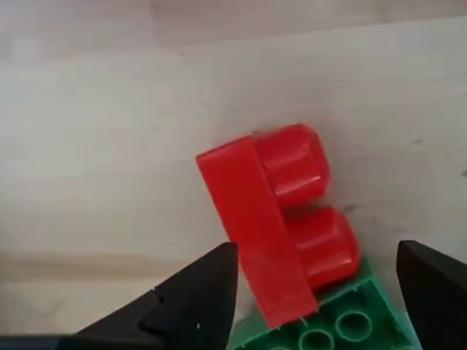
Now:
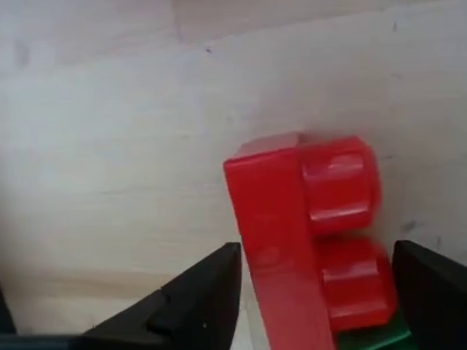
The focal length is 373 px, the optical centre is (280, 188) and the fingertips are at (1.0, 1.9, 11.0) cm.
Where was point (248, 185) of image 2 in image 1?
[219, 173]
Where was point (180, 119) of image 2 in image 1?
[153, 114]
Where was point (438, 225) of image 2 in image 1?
[375, 205]
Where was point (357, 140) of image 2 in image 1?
[305, 130]
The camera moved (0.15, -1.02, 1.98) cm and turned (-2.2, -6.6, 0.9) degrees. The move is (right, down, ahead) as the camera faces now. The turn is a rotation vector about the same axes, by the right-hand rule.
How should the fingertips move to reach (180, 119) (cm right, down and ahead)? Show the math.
Match in image 1: (153, 114)
Lens distortion: small
With the camera's turn undone = (153, 114) rotated by (2.2, 6.6, -0.9) degrees = (197, 103)
Shift in x = 197 - 180 = 17 px
Pixels from centre = 197 - 280 = -83 px
Depth = (focal length · move right - pixels from centre · move ahead) / shift = (373 · 0.15 - (-83) · 1.98) / 17 = (55.95 - (-164.34)) / 17 = 220.29 / 17 = 13.0 cm
Right of the camera = (x - centre x) · depth / focal length = (180 - 280) · 13.0 / 373 = -3.5 cm
Down from the camera = (y - centre y) · depth / focal length = (119 - 188) · 13.0 / 373 = -2.4 cm
Offset = (right, down, depth) - fingertips = (-3.5, -2.4, 13.0) - (1.0, 1.9, 11.0) = (-4.5, -4.3, 2.0) cm
Is that point where the fingertips would close? no
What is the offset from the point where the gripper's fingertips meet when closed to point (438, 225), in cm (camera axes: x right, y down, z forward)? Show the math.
Match in image 1: (375, 205)
Lens distortion: small
With the camera's turn undone = (375, 205) rotated by (2.2, 6.6, -0.9) degrees = (422, 189)
Shift in y = 189 - 225 = -36 px
Pixels from centre = 189 - 188 = 1 px
Depth = (focal length · move down - pixels from centre · move ahead) / shift = (373 · (-1.02) - 1 · 1.98) / (-36) = (-380.46 - 1.98) / (-36) = -382.44 / (-36) = 10.6 cm
Right of the camera = (x - centre x) · depth / focal length = (438 - 280) · 10.6 / 373 = 4.5 cm
Down from the camera = (y - centre y) · depth / focal length = (225 - 188) · 10.6 / 373 = 1.1 cm
Offset = (right, down, depth) - fingertips = (4.5, 1.1, 10.6) - (1.0, 1.9, 11.0) = (3.5, -0.8, -0.4) cm
Is that point where the fingertips would close? maybe
